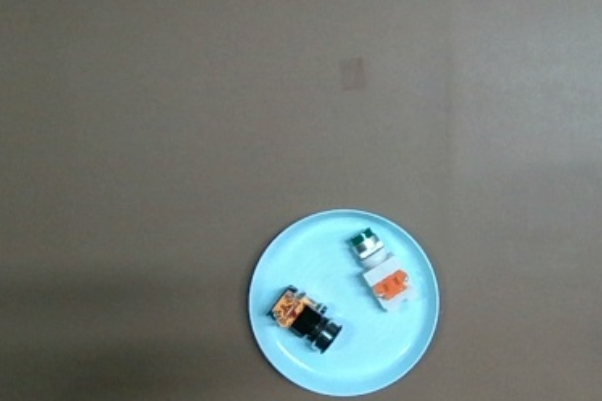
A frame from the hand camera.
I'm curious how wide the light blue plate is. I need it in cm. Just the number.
18.4
